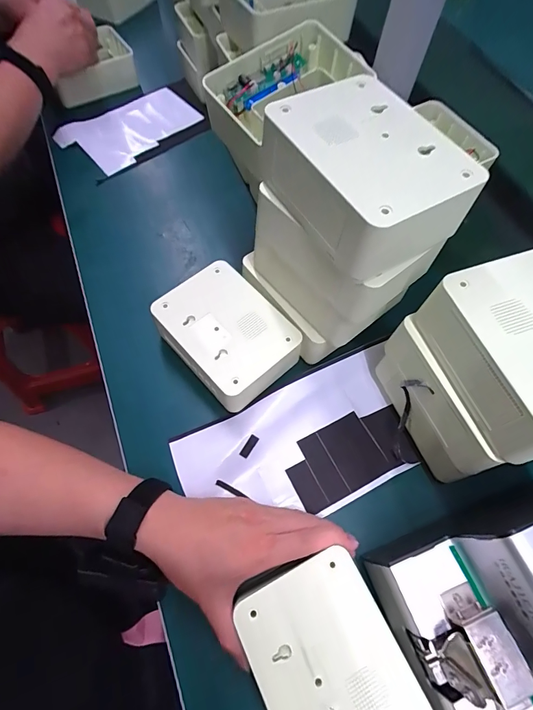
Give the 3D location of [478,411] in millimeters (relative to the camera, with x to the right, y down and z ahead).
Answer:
(161, 43, 279)

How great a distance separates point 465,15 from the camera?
750 millimetres

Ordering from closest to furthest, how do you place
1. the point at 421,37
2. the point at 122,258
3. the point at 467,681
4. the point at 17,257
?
the point at 467,681
the point at 421,37
the point at 122,258
the point at 17,257

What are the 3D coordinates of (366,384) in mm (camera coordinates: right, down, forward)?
(111, 33, 408)

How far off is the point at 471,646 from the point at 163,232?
1.720 ft

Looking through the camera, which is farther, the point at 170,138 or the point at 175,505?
the point at 170,138

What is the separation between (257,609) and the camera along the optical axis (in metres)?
0.280

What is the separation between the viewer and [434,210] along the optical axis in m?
0.235

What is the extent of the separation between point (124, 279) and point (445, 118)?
0.437 metres

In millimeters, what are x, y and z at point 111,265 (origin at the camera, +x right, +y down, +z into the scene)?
(-214, -123, 508)

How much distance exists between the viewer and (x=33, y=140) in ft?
1.854

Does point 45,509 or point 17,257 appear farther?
point 17,257

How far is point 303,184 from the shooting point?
0.864 feet

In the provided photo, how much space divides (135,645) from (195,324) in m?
0.349

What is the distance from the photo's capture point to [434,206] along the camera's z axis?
23.2cm

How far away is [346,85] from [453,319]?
0.648 feet

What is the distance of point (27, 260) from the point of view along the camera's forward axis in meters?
0.585

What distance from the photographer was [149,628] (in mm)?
405

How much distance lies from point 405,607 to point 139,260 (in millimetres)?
484

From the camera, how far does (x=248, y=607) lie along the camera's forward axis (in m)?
0.280

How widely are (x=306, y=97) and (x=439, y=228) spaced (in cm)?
14.0

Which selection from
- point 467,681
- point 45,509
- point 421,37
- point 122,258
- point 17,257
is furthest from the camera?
point 17,257

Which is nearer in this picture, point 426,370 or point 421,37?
point 426,370
